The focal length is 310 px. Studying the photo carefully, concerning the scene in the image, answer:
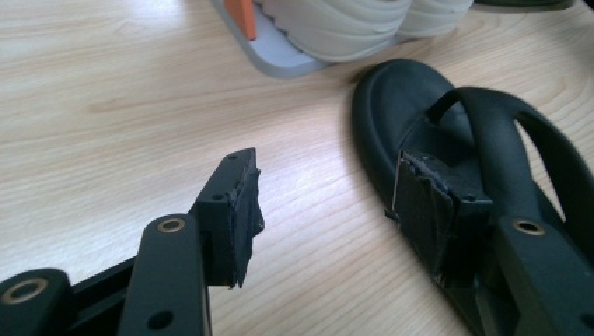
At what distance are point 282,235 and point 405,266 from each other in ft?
0.26

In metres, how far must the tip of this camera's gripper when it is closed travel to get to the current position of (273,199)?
0.07

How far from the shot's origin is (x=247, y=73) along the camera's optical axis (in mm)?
216

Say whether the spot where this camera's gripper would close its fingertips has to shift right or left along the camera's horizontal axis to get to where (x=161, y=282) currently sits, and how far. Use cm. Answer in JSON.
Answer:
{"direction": "left", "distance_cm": 3.4}

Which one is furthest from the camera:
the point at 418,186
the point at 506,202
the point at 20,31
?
the point at 20,31

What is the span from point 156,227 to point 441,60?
29.9 centimetres

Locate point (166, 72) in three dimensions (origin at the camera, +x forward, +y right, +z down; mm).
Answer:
(199, -86, -63)

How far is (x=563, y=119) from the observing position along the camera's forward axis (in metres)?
0.30

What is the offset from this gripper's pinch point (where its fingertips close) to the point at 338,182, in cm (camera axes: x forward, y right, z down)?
(8.6, 1.7, 0.8)

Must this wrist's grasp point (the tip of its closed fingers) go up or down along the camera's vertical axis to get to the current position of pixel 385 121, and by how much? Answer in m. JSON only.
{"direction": "up", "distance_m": 0.034}

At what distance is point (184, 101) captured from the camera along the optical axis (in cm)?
19.3

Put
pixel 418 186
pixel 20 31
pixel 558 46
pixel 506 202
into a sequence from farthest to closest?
pixel 558 46
pixel 20 31
pixel 506 202
pixel 418 186

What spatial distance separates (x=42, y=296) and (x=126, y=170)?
0.409 feet

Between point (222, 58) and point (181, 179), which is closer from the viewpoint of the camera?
point (181, 179)

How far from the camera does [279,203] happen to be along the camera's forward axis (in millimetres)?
181

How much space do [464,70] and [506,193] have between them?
0.17 metres

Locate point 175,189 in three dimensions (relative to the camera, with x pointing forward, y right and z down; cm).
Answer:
(16.7, -6.7, 1.2)

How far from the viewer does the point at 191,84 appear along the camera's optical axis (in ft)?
0.66

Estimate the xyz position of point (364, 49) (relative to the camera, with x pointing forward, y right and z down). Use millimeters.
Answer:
(213, 48, -83)

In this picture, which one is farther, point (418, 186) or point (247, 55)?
point (247, 55)

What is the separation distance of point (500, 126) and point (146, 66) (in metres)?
0.22

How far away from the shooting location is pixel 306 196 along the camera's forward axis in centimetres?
18.7

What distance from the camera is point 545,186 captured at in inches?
9.88

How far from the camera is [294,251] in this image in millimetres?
171

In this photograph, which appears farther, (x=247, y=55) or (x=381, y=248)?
(x=247, y=55)

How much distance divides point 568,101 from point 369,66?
234mm

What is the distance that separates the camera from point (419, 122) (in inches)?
8.64
